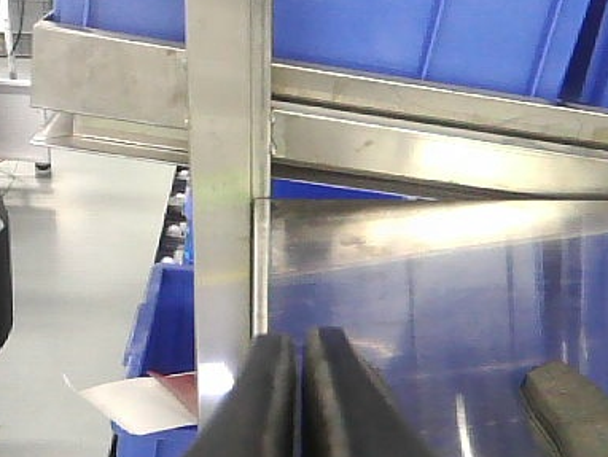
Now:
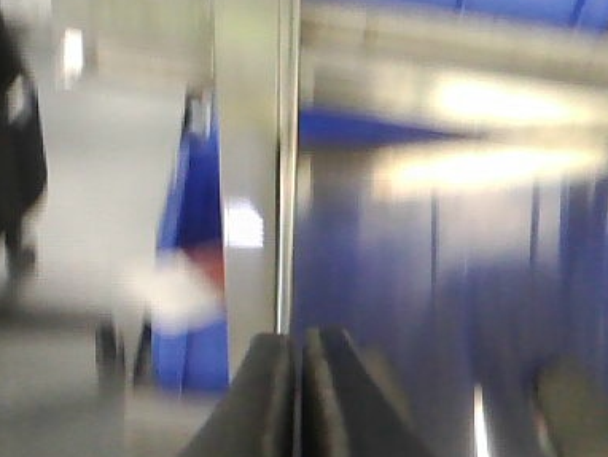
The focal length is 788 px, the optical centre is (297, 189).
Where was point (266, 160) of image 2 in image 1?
[237, 227]
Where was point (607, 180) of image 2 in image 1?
[577, 222]
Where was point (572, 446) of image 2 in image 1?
[569, 431]
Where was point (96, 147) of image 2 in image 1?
[64, 309]
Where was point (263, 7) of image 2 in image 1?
[232, 66]
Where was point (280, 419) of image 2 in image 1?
on the gripper
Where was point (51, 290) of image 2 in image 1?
out of view
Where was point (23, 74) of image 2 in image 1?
out of view
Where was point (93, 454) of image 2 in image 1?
out of view
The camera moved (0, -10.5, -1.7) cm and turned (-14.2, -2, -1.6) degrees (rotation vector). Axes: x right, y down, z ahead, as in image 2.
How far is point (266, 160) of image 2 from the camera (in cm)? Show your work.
Match in image 1: (237, 227)
Lens distortion: small
Without the rotation = (237, 227) rotated by (14.2, 2, 1.6) degrees = (266, 28)
Parallax in y = 28 - 160 = -132 px
Pixels from centre = 28 - 189 = -161 px
Depth = (focal length × move down - pixels from centre × move ahead) / parallax = (788 × (-10.5) - (-161) × (-1.7)) / (-132) = (-8274 - 273.7) / (-132) = -8547.7 / (-132) = 64.8 cm
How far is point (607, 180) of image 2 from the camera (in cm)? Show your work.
Match in image 1: (577, 222)
Lens distortion: small
Without the rotation = (577, 222) rotated by (14.2, 2, 1.6) degrees = (616, 32)
Parallax in y = 32 - 180 = -148 px
Pixels from centre = 32 - 189 = -157 px
Depth = (focal length × move down - pixels from centre × move ahead) / parallax = (788 × (-10.5) - (-157) × (-1.7)) / (-148) = (-8274 - 266.9) / (-148) = -8540.9 / (-148) = 57.7 cm
